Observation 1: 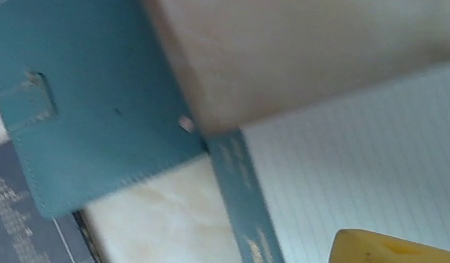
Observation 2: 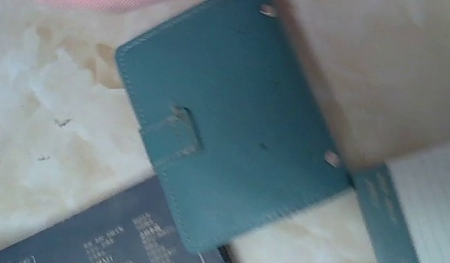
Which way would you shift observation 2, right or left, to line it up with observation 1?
left

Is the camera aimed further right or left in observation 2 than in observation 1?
left

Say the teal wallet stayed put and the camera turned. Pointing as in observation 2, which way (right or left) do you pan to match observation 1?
right

